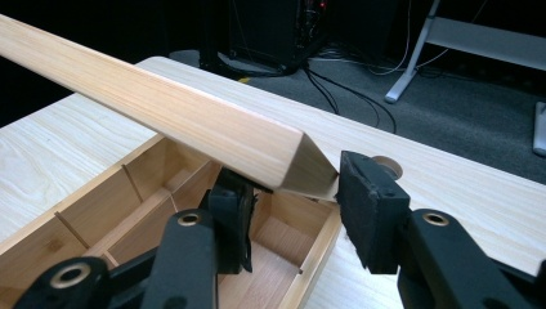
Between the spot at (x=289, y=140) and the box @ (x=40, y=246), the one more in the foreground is the spot at (x=289, y=140).
